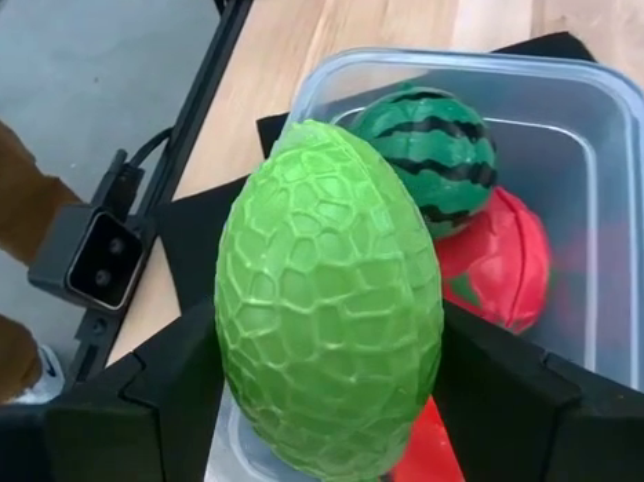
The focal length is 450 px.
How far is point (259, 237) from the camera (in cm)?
8.3
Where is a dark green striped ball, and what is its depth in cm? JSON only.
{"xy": [425, 131], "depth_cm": 15.2}
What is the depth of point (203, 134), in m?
0.290
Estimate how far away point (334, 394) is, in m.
0.081
